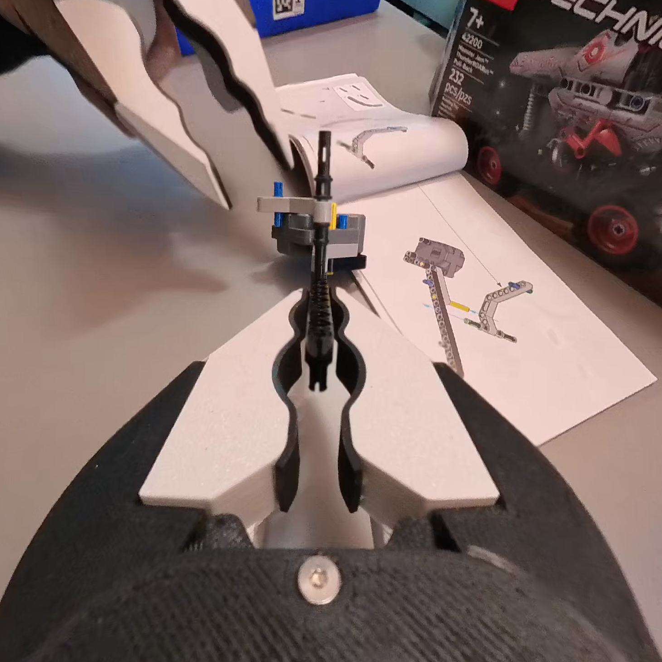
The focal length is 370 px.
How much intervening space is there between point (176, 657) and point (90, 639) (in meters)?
0.01

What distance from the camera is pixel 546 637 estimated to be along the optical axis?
0.152 ft

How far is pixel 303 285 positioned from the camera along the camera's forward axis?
235mm

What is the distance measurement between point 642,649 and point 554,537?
0.047 feet

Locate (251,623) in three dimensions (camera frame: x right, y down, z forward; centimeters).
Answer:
(-1.0, 3.6, 4.6)

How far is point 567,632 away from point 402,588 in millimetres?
20

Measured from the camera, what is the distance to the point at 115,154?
0.28 metres

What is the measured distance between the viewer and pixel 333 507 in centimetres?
17.1

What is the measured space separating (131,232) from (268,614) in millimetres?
259

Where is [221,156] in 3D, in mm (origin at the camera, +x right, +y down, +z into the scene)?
(-91, -145, 294)

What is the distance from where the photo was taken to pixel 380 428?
0.254 feet

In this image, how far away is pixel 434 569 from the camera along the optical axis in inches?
2.04

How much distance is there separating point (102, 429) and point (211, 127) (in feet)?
0.86

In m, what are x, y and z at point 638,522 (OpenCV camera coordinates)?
(0.143, 0.089, 0.179)

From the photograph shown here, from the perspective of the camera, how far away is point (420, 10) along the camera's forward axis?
468 millimetres

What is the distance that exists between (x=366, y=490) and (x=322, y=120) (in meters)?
0.33

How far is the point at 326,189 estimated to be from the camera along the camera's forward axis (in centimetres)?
14.1

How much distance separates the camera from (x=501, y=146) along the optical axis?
0.27m
